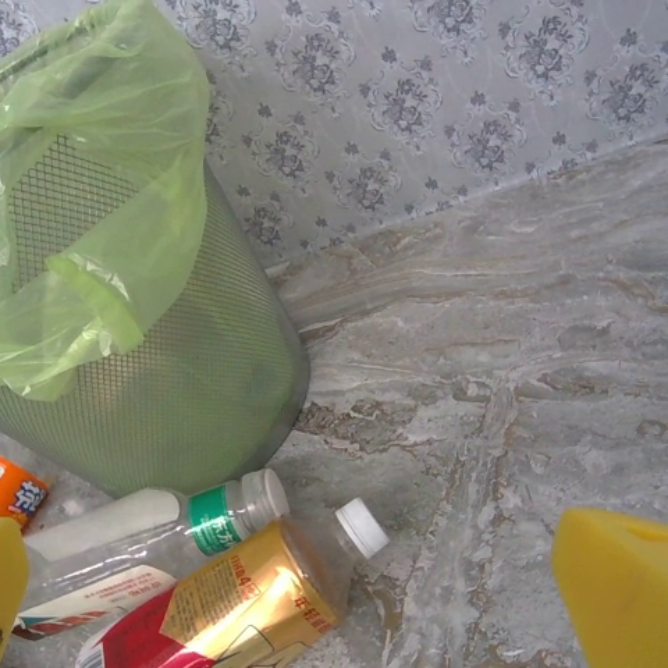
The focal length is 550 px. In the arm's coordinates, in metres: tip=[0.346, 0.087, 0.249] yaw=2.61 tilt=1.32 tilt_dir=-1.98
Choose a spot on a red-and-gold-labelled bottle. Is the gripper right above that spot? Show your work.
Red-and-gold-labelled bottle: pixel (240, 607)
Where the gripper would land: below the image
Error right in the image ≈ -0.108 m
Error up in the image ≈ 0.070 m
Image right, in the arm's axes = (cos(yaw), sin(yaw)) = (cos(2.61), sin(2.61)) = (-0.862, 0.507)
Image up, in the arm's axes = (-sin(yaw), cos(yaw)) = (-0.507, -0.862)
Move = error right × image right + error up × image up = -0.108 × (-0.862, 0.507) + 0.070 × (-0.507, -0.862) = (0.058, -0.115) m
Goal = tip + move = (0.346, 0.087) + (0.058, -0.115) = (0.404, -0.028) m
Distance to move = √(0.058² + (-0.115)²) = 0.129 m
Lined up (within 0.02 m)? 0.129 ≥ 0.02, so no
